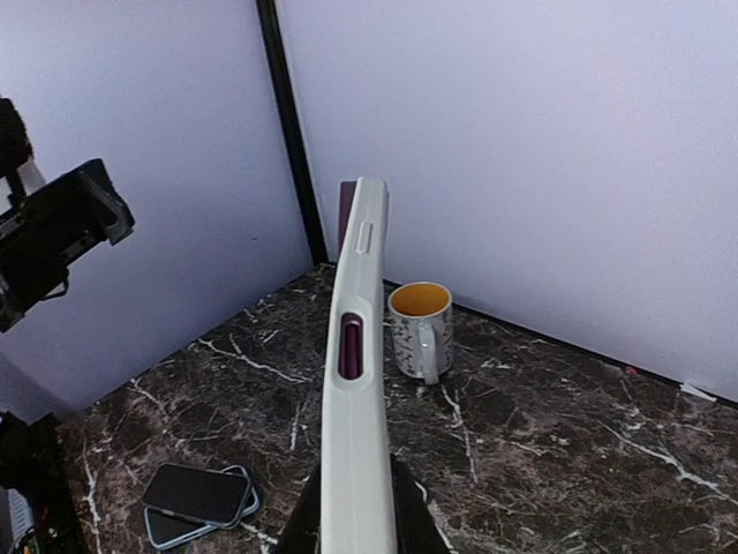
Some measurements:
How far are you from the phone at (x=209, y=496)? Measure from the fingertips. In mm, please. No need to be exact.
420 millimetres

